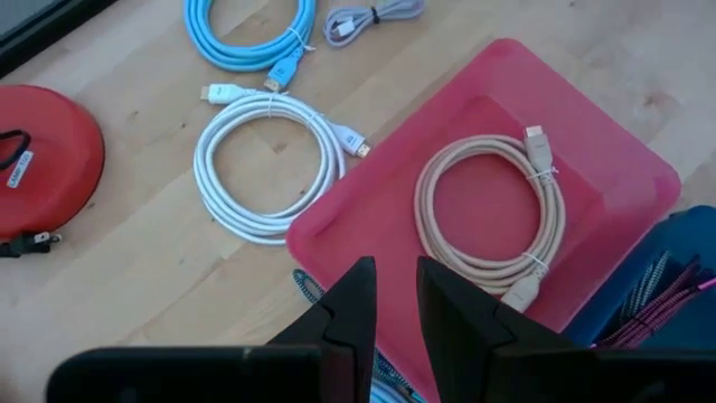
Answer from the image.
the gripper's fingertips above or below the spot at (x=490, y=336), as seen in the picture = above
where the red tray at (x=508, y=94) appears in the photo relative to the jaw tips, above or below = above
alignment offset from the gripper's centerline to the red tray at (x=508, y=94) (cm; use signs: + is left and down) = -13.0, -3.7
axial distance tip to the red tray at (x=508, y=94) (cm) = 26.5
